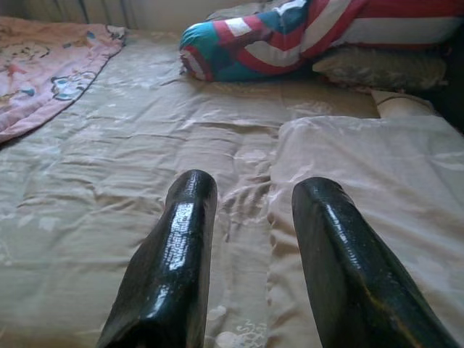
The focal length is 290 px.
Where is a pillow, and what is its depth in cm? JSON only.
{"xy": [380, 69], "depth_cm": 90.0}
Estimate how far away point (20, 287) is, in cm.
41.7
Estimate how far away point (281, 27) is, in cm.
90.4
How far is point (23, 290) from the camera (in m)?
0.415
